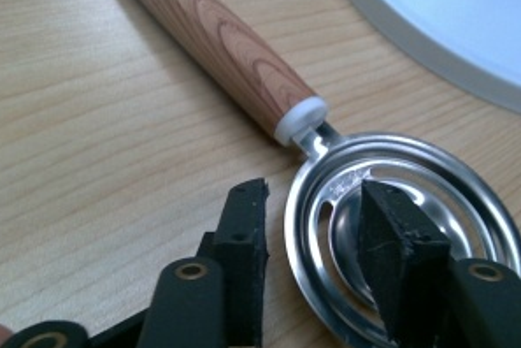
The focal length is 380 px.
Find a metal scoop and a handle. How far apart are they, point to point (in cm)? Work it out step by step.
Metal scoop: pixel (392, 159), depth ≈ 11.6 cm
Handle: pixel (220, 41), depth ≈ 12.2 cm
Difference in the image plane ≈ 6.6 cm
Depth difference = 12.2 - 11.6 = 0.6 cm
Total distance = √(difference in the image plane² + depth difference²) = √(6.6² + 0.6²) = 6.6 cm
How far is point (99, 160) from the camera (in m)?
0.11
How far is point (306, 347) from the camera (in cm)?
10.0
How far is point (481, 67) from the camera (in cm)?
15.7
